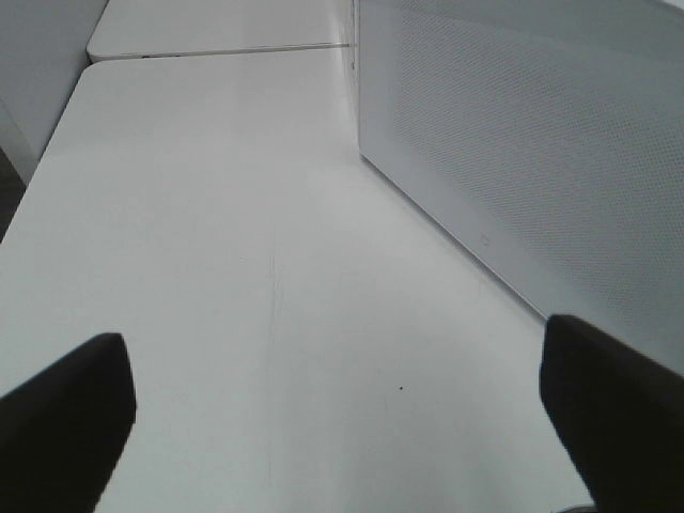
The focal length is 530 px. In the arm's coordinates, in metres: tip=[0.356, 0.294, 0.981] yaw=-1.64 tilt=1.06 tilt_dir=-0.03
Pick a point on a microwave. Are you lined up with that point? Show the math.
Microwave: pixel (535, 139)
Going straight down, the gripper lands: below the image
Error right in the image ≈ 0.121 m
Error up in the image ≈ 0.210 m
Image right, in the arm's axes = (cos(yaw), sin(yaw)) = (cos(-1.64), sin(-1.64)) = (-0.069, -0.998)
Image up, in the arm's axes = (-sin(yaw), cos(yaw)) = (0.998, -0.069)
Move = error right × image right + error up × image up = 0.121 × (-0.069, -0.998) + 0.210 × (0.998, -0.069) = (0.201, -0.135) m
Goal = tip + move = (0.356, 0.294) + (0.201, -0.135) = (0.557, 0.159) m
Distance to move = √(0.201² + (-0.135)²) = 0.242 m
Lined up (within 0.02 m)? 0.242 ≥ 0.02, so no
